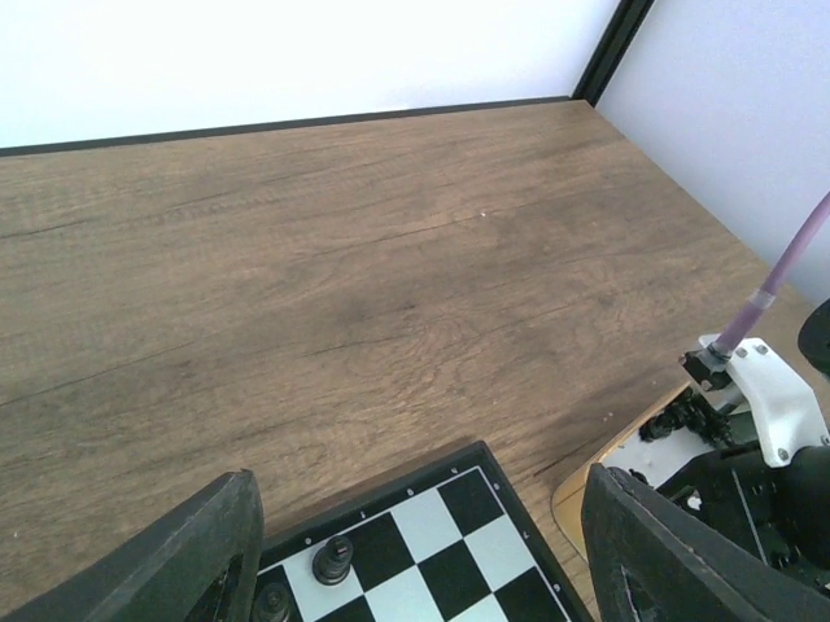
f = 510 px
gripper pushed 6.3 cm where it points... still short of the board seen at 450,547? True or false?
Answer: True
gripper pushed 4.9 cm where it points... still short of the pawn seen at 332,560? True or false?
Answer: True
Which side of the fingers is the board on, and how far over?
Answer: 1.6 cm right, more or less.
In the wrist view, how should the gripper be shifted to sit in line with the pawn seen at 332,560?
Answer: The move is 4.5 cm left and 14.7 cm down.
